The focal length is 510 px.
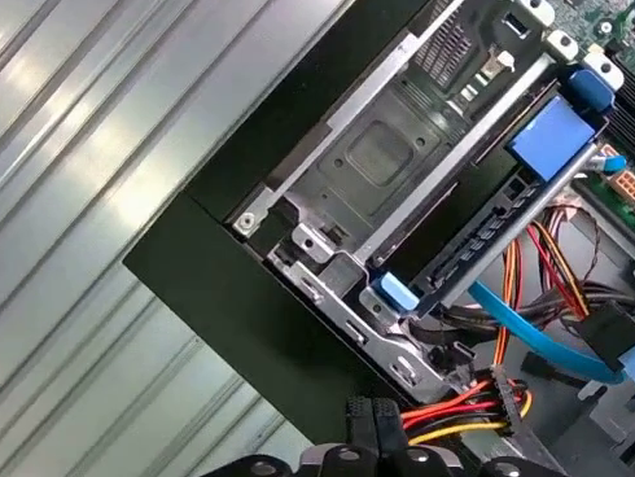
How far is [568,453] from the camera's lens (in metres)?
0.32

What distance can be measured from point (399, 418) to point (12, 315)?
1.110 ft

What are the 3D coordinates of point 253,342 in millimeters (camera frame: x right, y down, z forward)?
(-23, 37, 185)

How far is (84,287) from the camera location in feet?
1.22

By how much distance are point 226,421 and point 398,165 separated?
216 millimetres

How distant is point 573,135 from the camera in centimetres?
18.7

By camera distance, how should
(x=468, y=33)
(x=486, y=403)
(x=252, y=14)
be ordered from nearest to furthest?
(x=486, y=403), (x=468, y=33), (x=252, y=14)

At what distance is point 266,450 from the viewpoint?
0.37 m

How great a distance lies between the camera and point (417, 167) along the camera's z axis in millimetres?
340

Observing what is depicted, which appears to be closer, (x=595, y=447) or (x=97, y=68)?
(x=595, y=447)

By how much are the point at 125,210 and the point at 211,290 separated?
20.9 cm

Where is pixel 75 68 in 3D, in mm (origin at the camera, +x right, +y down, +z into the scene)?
(-170, -120, 362)

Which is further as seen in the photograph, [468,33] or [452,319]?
[452,319]

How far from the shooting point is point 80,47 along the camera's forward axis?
361 millimetres

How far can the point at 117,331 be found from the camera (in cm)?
37.0

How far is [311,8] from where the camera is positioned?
348mm

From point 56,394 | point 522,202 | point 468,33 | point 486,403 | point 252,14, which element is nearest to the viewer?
point 486,403

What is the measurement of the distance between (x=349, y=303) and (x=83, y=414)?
27.1 centimetres

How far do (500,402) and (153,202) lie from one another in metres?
0.27

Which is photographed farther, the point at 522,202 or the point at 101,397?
the point at 101,397

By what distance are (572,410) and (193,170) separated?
0.30m

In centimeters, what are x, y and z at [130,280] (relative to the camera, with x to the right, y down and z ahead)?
(-13.2, 3.0, 36.8)

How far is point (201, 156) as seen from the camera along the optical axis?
1.180ft
